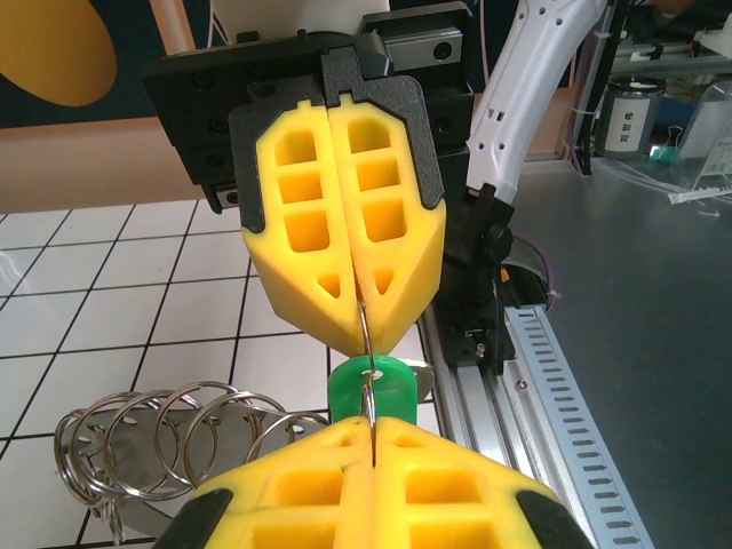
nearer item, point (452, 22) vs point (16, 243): point (452, 22)
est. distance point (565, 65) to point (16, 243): 73.6 centimetres
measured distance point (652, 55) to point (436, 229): 126.0 centimetres
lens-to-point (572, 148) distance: 72.4 centimetres
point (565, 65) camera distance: 39.8 centimetres
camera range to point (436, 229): 11.0 centimetres
